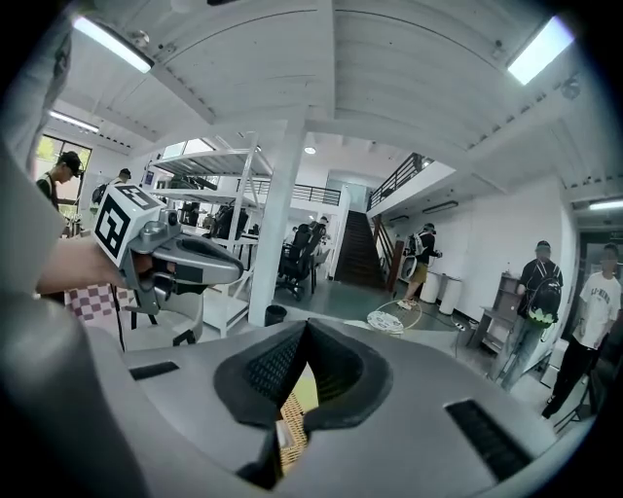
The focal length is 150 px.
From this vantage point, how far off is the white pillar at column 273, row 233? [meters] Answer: 1.624 meters
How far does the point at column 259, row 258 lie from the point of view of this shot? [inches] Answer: 65.1 inches
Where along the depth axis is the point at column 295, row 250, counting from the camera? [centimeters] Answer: 265.4 centimeters
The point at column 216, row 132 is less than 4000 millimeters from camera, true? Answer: yep
